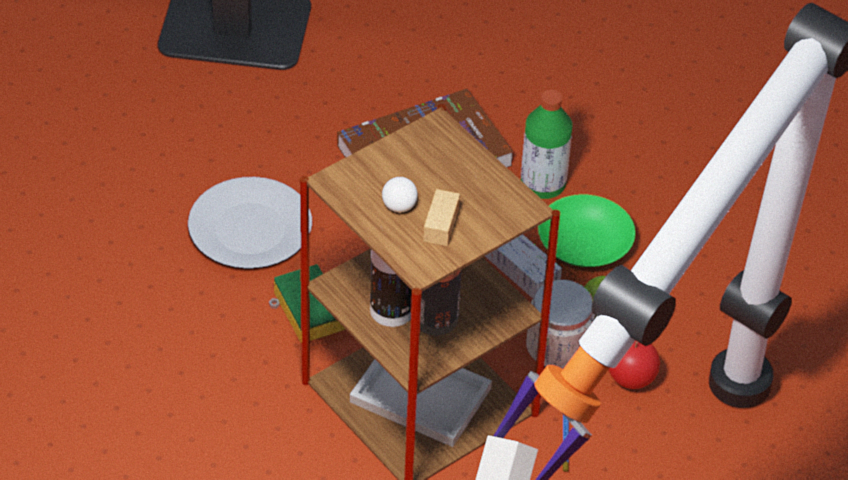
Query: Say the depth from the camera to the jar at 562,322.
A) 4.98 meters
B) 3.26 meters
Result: B) 3.26 meters
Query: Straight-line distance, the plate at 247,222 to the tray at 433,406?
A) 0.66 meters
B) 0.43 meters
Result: B) 0.43 meters
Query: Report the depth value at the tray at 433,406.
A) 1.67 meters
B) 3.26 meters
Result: B) 3.26 meters
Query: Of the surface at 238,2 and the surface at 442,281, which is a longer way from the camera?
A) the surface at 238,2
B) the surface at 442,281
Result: A) the surface at 238,2
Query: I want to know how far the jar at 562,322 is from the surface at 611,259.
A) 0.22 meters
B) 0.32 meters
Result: A) 0.22 meters
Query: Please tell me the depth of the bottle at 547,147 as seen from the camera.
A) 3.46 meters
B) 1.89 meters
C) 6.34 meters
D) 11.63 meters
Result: A) 3.46 meters
